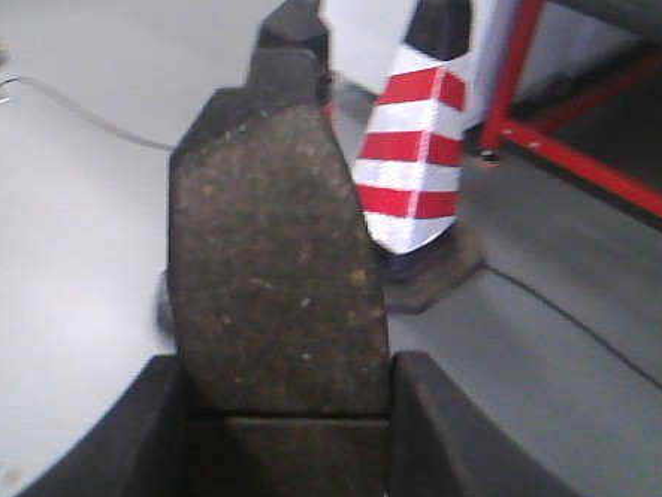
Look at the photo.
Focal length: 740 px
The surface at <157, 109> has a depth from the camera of 207 centimetres.
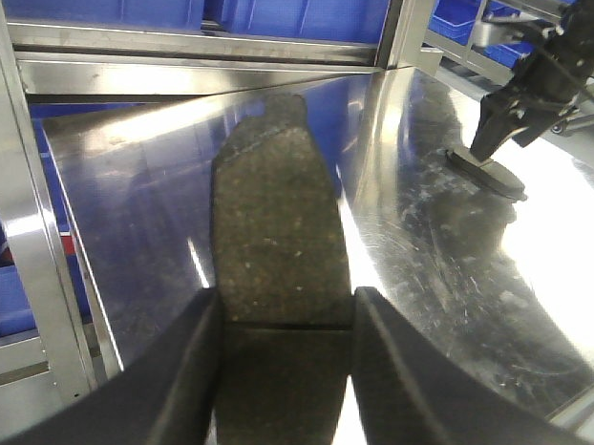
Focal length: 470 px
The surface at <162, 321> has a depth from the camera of 36 centimetres.
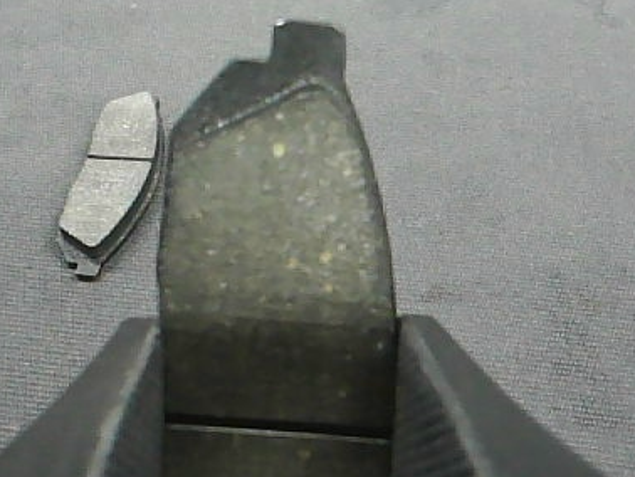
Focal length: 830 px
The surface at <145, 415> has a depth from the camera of 10 centimetres.
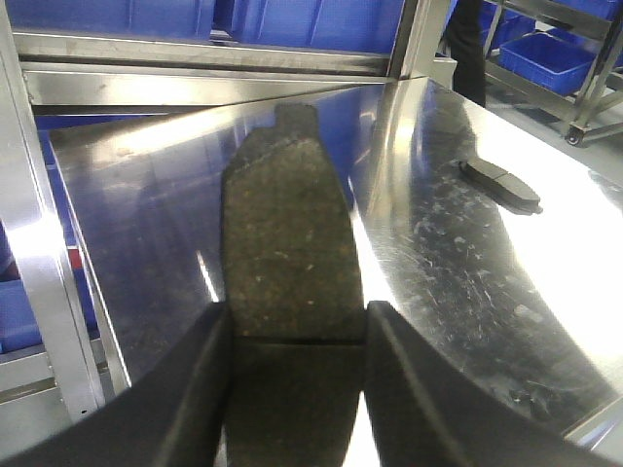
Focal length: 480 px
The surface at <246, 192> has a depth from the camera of 11 centimetres.
